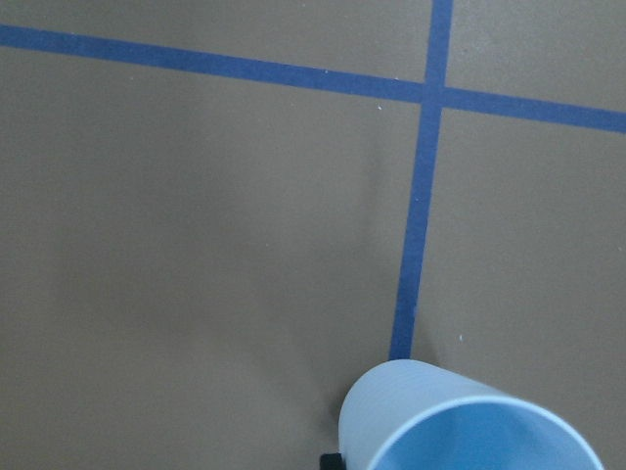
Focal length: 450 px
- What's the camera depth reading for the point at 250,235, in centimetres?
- The point at 250,235 sits about 21 centimetres away.
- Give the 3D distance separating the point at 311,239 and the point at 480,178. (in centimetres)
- Estimated: 8 centimetres.
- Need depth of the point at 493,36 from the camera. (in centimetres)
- It's 22 centimetres away.
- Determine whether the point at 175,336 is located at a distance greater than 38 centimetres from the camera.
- No
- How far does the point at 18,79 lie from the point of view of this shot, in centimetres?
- The camera is 21 centimetres from the point at 18,79.
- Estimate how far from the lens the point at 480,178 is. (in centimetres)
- Maybe 21 centimetres.
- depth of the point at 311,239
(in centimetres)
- Approximately 21 centimetres.
